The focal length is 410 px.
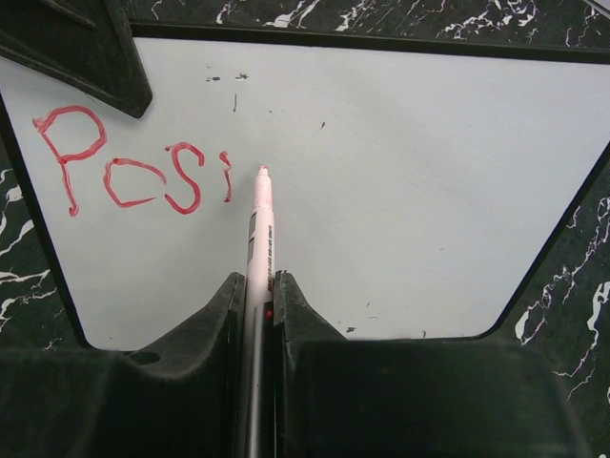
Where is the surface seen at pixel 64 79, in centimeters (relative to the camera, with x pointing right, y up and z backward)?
(-9.1, 5.6, -15.0)

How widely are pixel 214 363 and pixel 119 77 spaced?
132mm

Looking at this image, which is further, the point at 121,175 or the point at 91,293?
the point at 91,293

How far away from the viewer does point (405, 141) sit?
8.15 inches

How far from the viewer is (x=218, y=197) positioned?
211 millimetres

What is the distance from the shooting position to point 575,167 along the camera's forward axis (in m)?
0.23

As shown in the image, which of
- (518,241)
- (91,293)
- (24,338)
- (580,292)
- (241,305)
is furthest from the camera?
(580,292)

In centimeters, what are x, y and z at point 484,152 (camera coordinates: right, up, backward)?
(9.2, 3.9, -21.7)

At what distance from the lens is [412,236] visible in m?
0.25

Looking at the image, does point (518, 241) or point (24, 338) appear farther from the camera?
point (24, 338)

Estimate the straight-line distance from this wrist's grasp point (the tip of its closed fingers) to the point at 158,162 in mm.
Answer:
86

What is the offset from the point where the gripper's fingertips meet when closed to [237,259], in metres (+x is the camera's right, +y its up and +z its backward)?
(-0.023, 0.002, -0.090)

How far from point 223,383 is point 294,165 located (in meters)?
0.14

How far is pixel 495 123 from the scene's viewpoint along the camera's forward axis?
20.7 centimetres

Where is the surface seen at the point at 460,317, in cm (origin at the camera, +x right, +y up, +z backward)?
(11.2, -6.4, -30.3)

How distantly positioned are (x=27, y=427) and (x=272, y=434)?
7.0cm

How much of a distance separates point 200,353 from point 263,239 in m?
0.08

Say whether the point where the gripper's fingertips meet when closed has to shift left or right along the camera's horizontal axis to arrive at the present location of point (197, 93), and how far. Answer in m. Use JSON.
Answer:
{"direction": "left", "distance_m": 0.030}

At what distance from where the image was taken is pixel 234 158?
199mm

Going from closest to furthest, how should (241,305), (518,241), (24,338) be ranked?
(241,305)
(518,241)
(24,338)

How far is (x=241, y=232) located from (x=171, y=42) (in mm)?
102

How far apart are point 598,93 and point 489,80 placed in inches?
2.24

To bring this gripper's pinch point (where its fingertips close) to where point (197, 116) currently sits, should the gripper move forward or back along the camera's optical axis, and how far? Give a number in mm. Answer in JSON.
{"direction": "forward", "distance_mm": 35}

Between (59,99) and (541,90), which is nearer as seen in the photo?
(59,99)

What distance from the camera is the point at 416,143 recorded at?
20.9 cm

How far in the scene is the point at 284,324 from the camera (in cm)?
9.5

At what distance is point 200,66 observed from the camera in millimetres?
170
